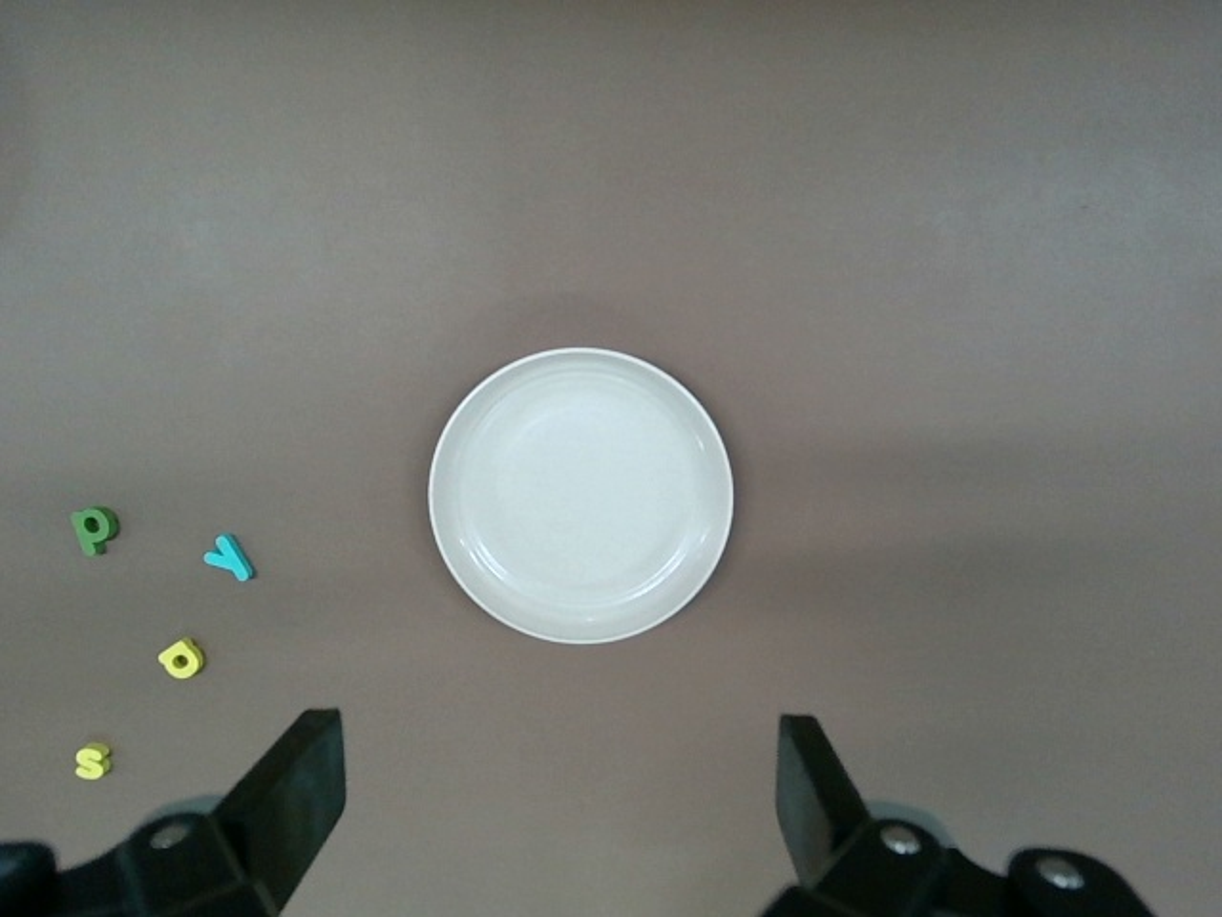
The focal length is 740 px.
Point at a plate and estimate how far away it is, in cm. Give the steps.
Pixel: (583, 486)
Edges: (430, 495), (732, 495)
Apparent span = 732 − 430 = 302 px
True span ≈ 19.7 cm
Depth = focal length × true span / apparent span = 740 × 19.7 / 302 = 48.3 cm
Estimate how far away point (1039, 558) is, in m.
0.511
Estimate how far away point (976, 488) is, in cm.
50.3
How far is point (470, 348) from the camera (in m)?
0.490
